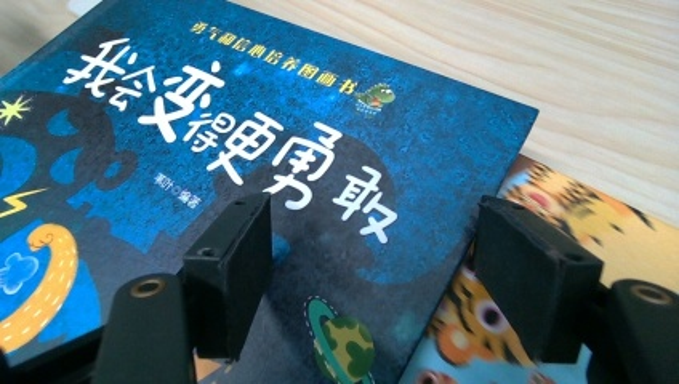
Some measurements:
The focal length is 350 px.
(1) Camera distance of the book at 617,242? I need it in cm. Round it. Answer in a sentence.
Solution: The book at 617,242 has a depth from the camera of 10 cm.
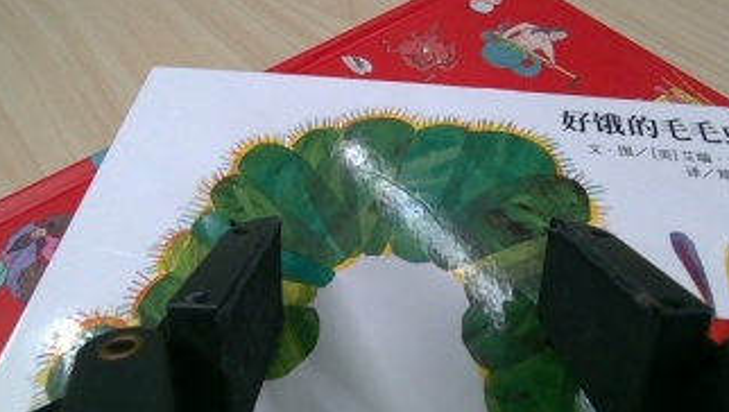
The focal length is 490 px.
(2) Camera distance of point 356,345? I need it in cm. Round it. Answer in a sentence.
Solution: Point 356,345 has a depth from the camera of 10 cm.
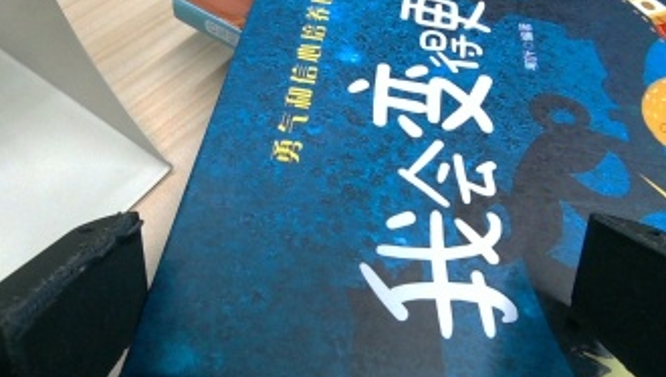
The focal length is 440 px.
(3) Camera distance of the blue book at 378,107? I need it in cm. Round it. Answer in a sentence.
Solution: The blue book at 378,107 has a depth from the camera of 11 cm.
